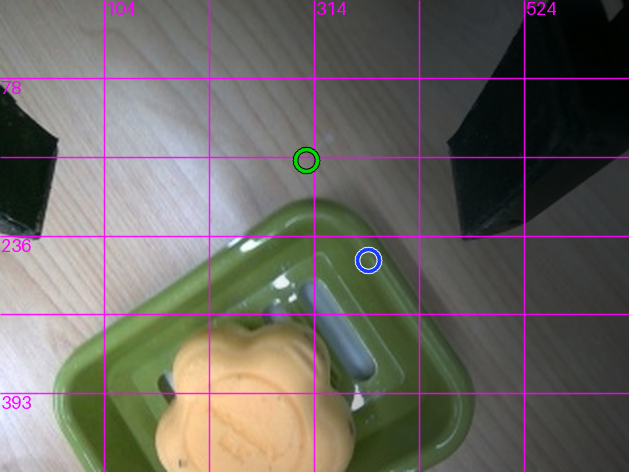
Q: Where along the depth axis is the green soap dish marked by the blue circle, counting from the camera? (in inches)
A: 4.9 inches
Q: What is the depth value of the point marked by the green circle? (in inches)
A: 6.8 inches
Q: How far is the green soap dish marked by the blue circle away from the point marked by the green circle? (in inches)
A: 2.5 inches
